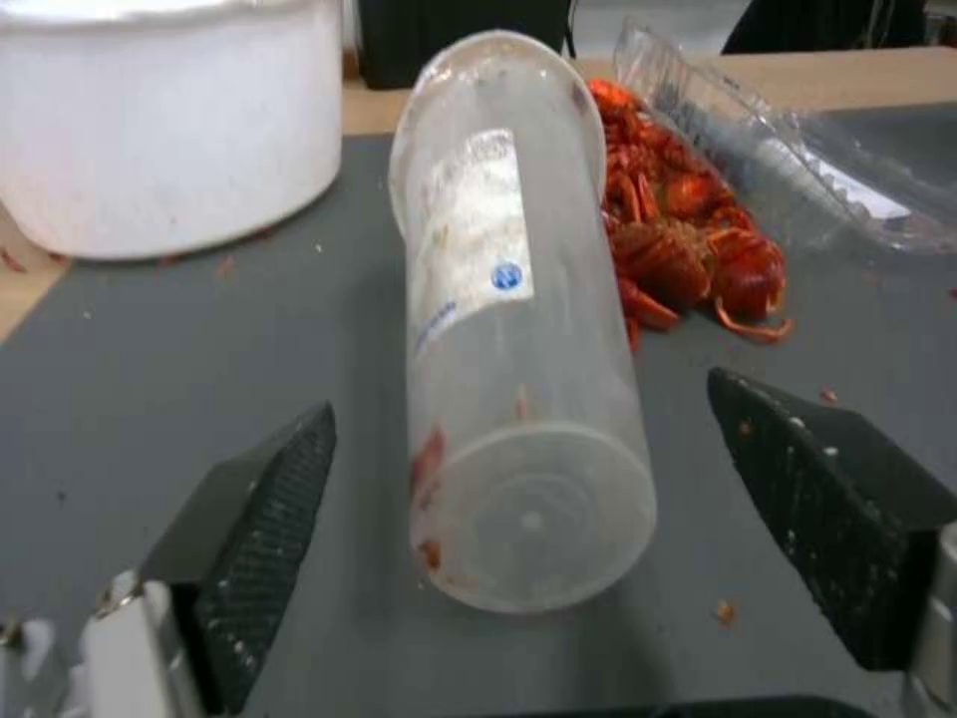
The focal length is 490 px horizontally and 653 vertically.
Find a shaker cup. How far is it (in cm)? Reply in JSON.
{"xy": [518, 339], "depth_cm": 10.7}
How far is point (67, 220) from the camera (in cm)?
24.2
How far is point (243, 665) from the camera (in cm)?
7.9
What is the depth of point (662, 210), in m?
0.267
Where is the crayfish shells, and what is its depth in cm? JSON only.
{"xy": [689, 249], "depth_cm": 21.4}
